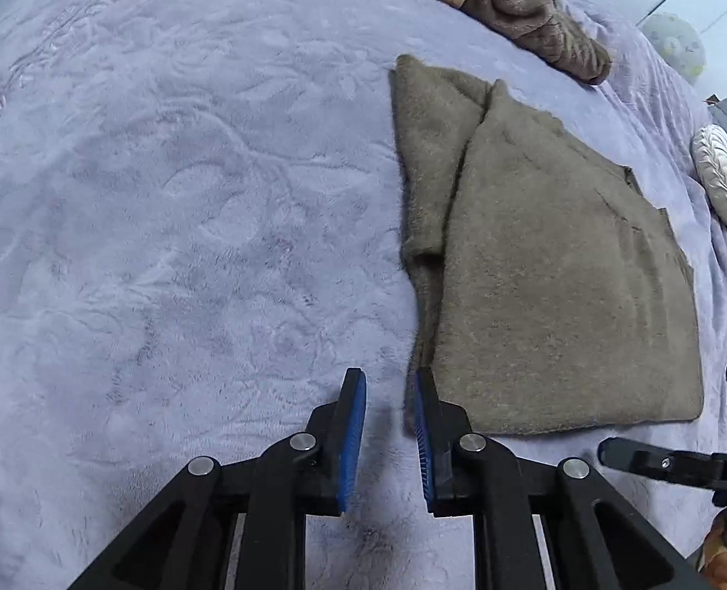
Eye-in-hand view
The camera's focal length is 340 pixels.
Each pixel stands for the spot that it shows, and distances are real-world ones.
Can you estimate how far the spot at 299,408 is from the spot at 359,559? Use a full sentence. The distance from the spot at 359,559 to the spot at 299,408 is 7.3 cm.
i need the depth for the spot at 476,268
Use a full sentence. The camera depth at the spot at 476,268 is 16.6 cm.
Which is the far one, the spot at 536,123 or the spot at 299,408? Use a full sentence. Between the spot at 536,123 and the spot at 299,408, the more distant from the lens is the spot at 536,123.
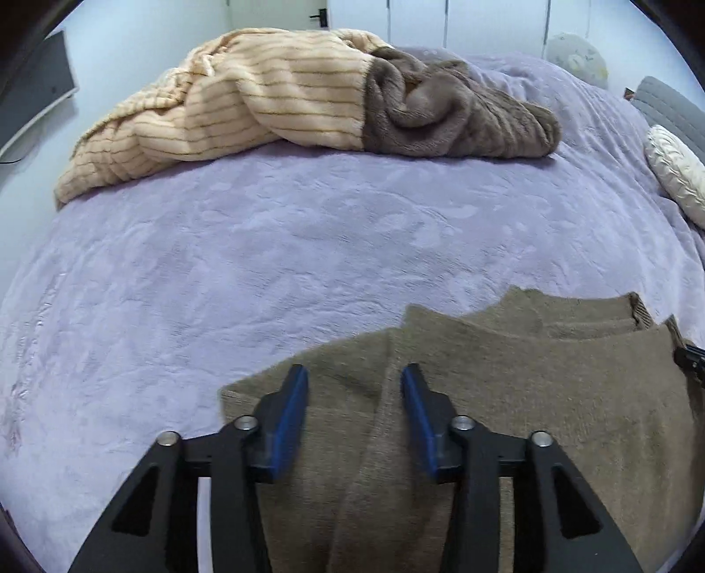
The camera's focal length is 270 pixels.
Can you estimate how far the spot at 509,223 is from the spot at 394,152? Use a full sentence. The distance from the spot at 394,152 to the spot at 509,223 is 14.4 cm.
i need the depth for the spot at 259,304
Use a full sentence. The camera depth at the spot at 259,304 is 16.4 cm.
Which is the far one, the spot at 254,176 or the spot at 509,223? Use a full sentence. Between the spot at 254,176 and the spot at 509,223, the more distant from the lens is the spot at 254,176.
